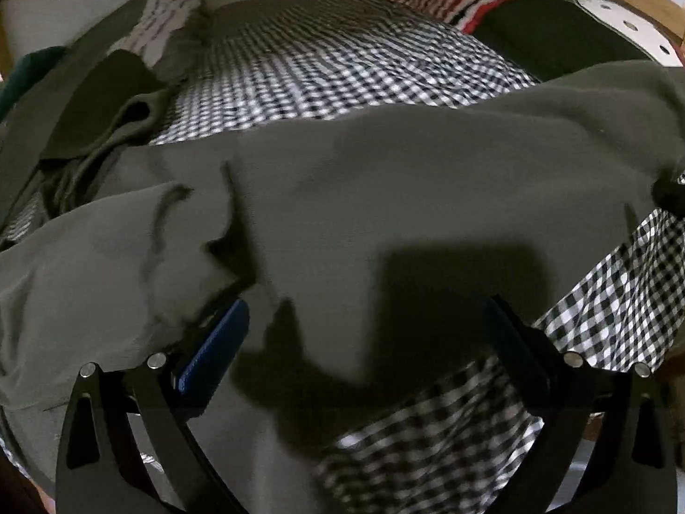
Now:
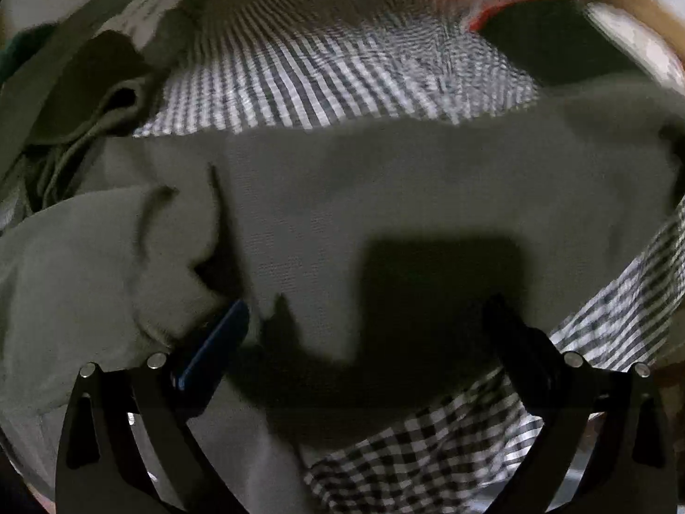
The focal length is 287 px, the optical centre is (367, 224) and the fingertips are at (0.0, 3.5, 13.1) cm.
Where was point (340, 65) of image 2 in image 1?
[345, 74]
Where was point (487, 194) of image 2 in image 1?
[488, 180]
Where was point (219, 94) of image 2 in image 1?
[230, 106]
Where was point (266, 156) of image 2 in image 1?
[278, 149]
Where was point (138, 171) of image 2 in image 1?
[154, 174]
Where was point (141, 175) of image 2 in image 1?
[157, 177]
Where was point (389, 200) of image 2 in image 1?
[397, 190]
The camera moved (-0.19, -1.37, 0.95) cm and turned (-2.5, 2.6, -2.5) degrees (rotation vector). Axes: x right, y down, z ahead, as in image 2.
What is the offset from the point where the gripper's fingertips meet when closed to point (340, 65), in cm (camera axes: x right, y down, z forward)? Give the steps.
In image 1: (345, 74)
Lens distortion: too large to triangulate
Depth ≈ 27.7 cm
Right of the camera ≈ -2.9 cm
Down from the camera ≈ -17.1 cm
From the fingertips = (right, down, depth) - fingertips = (-2.9, -17.1, 27.7) - (0.0, 3.5, 13.1) = (-2.9, -20.6, 14.6) cm
Is that point where the fingertips would close? no
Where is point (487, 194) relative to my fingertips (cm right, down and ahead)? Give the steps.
In image 1: (488, 180)
Lens distortion: small
Corrected for the turn = (488, 180) rotated by (2.5, -2.6, 2.5) degrees = (476, 173)
Parallax in y = 173 - 194 = -21 px
Pixels from centre = 173 - 224 = -51 px
Depth = (focal length · move down - pixels from centre · move ahead) / parallax = (287 · (-1.37) - (-51) · 0.95) / (-21) = (-393.19 - (-48.45)) / (-21) = -344.74 / (-21) = 16.4 cm
Right of the camera ≈ 7.3 cm
Down from the camera ≈ -1.8 cm
From the fingertips = (right, down, depth) - fingertips = (7.3, -1.8, 16.4) - (0.0, 3.5, 13.1) = (7.3, -5.3, 3.3) cm
Is that point where the fingertips would close? no
